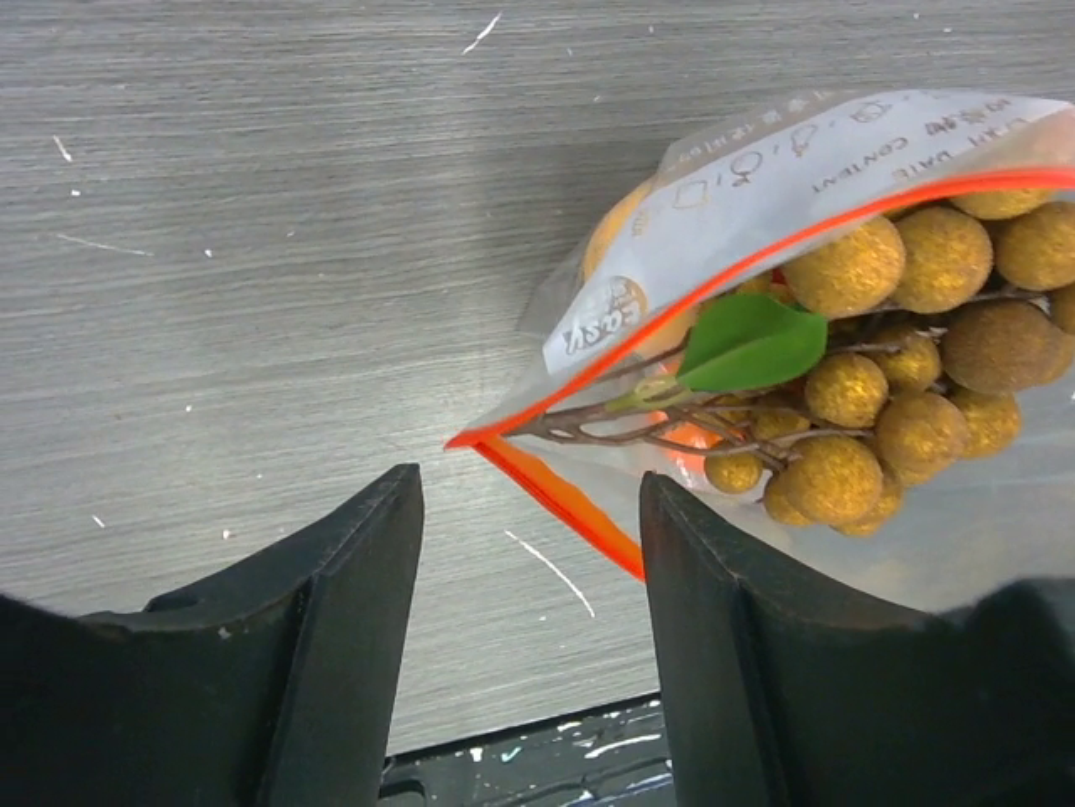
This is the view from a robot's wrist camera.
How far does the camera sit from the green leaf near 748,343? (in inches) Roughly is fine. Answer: 7 inches
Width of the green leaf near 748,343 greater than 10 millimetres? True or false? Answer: true
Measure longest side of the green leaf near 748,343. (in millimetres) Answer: 35 millimetres
